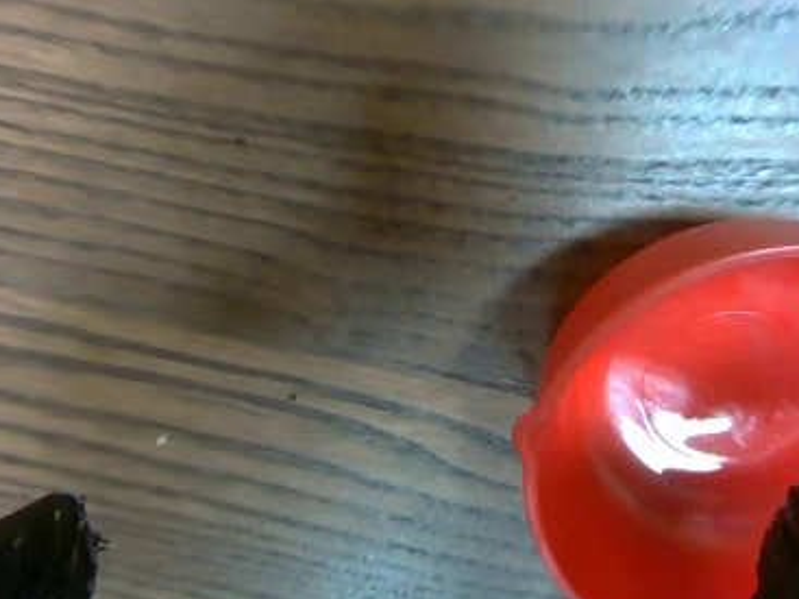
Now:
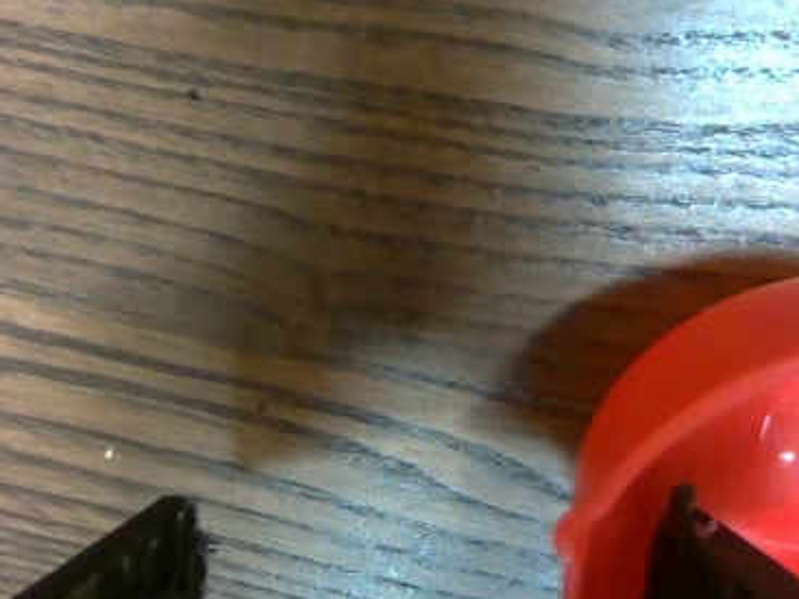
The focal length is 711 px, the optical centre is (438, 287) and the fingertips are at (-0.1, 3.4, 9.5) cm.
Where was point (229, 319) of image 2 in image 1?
[267, 323]
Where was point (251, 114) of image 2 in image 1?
[287, 156]
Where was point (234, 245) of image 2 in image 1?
[270, 262]
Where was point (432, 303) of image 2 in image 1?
[433, 307]
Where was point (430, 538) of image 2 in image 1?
[434, 507]
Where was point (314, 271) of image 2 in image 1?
[336, 282]
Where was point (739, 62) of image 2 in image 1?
[673, 111]
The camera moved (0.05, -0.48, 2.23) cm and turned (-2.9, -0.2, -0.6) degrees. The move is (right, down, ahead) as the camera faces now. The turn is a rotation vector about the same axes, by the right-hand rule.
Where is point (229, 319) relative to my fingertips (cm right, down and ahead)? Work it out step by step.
Match in image 1: (267, 323)
Lens distortion: small
With the camera's turn undone = (267, 323) rotated by (2.9, 0.2, 0.6) degrees = (270, 285)
Shift in x = 270 − 229 = 41 px
Pixels from centre = 270 − 438 = -168 px
Depth = (focal length × move right − pixels from centre × move ahead) / shift = (711 × 0.05 − (-168) × 2.23) / 41 = (35.55 − (-374.64)) / 41 = 410.19 / 41 = 10.0 cm
Right of the camera = (x − centre x) × depth / focal length = (229 − 438) × 10.0 / 711 = -2.9 cm
Down from the camera = (y − centre y) × depth / focal length = (319 − 287) × 10.0 / 711 = 0.5 cm
Offset = (right, down, depth) − fingertips = (-2.9, 0.5, 10.0) − (-0.1, 3.4, 9.5) = (-2.8, -2.9, 0.5) cm
Between the fingers? no
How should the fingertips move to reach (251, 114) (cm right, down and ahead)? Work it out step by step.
Match in image 1: (287, 156)
Lens distortion: small
With the camera's turn undone = (287, 156) rotated by (2.9, 0.2, 0.6) degrees = (290, 117)
Shift in x = 290 − 251 = 39 px
Pixels from centre = 290 − 438 = -148 px
Depth = (focal length × move right − pixels from centre × move ahead) / shift = (711 × 0.05 − (-148) × 2.23) / 39 = (35.55 − (-330.04)) / 39 = 365.59 / 39 = 9.4 cm
Right of the camera = (x − centre x) × depth / focal length = (251 − 438) × 9.4 / 711 = -2.5 cm
Down from the camera = (y − centre y) × depth / focal length = (114 − 287) × 9.4 / 711 = -2.3 cm
Offset = (right, down, depth) − fingertips = (-2.5, -2.3, 9.4) − (-0.1, 3.4, 9.5) = (-2.4, -5.7, -0.1) cm
Between the fingers? no
